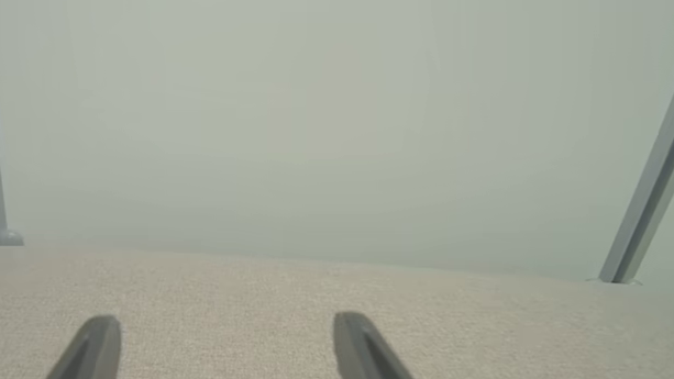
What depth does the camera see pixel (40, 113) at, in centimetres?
about 75.0 centimetres

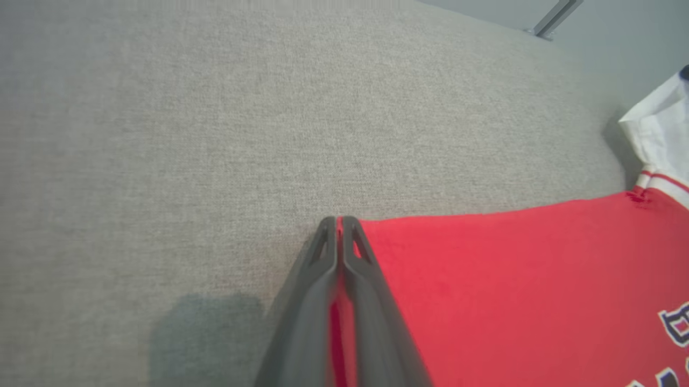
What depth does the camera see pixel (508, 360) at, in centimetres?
about 12.3 centimetres

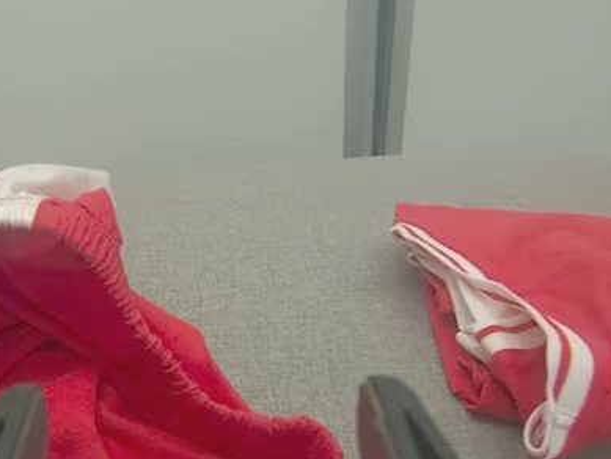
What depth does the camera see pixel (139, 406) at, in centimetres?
about 24.0 centimetres

